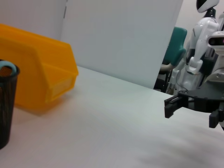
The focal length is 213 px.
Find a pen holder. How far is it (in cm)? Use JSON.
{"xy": [5, 105], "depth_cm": 26.2}
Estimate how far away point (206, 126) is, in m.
0.565
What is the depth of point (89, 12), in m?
0.779
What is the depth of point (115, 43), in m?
0.786
